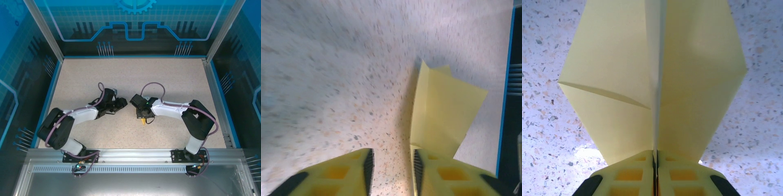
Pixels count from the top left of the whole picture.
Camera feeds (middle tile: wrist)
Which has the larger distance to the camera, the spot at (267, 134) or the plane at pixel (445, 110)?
Farther: the plane at pixel (445, 110)
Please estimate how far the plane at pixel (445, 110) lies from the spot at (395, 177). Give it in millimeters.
~102 mm
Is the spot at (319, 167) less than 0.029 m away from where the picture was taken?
No
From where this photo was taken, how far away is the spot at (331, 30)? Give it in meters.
0.122 m or so.
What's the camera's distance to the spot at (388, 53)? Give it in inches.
6.5 in.
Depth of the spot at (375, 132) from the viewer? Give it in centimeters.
Its depth is about 16.0 cm.
